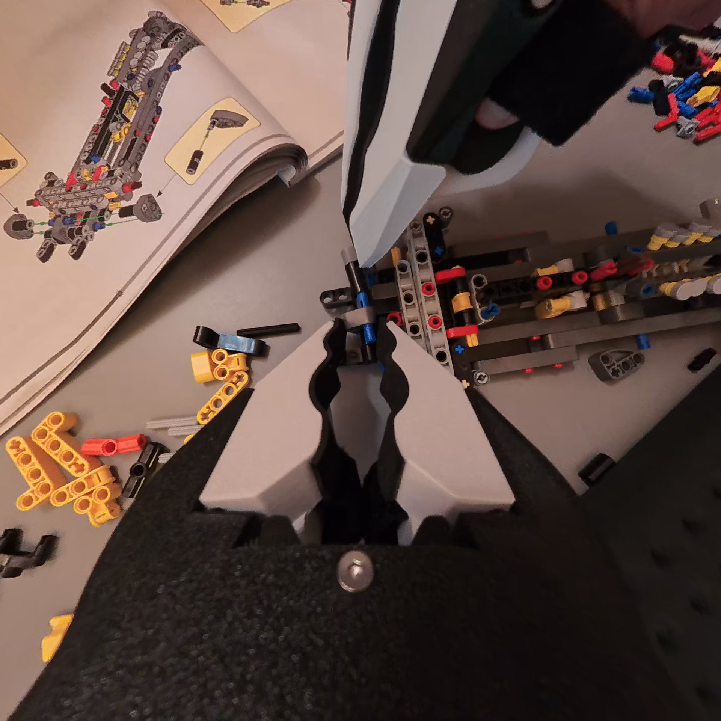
Could you tell me how far apart point (237,40) and point (607,387) really are in meters? 0.30m.
What's the length of the vector from point (128,227) to point (444,641) in meters? 0.20m.
Find the real distance, not the image one, between point (557,167) and point (172,264). (in meters) 0.23m.
